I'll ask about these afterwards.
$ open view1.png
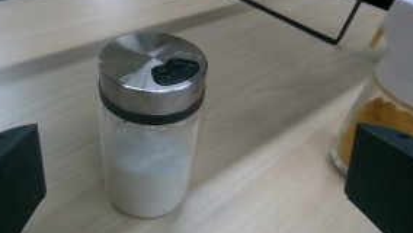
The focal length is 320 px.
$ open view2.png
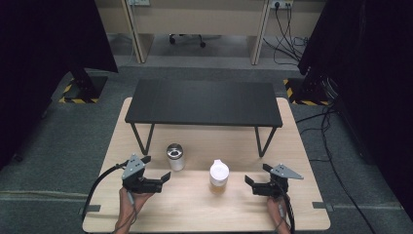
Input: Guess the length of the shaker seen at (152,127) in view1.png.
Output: It's 13.6 cm long.
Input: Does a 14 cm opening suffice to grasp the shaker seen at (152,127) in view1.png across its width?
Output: Yep
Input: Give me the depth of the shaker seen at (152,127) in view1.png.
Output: Estimated at 18.5 cm.
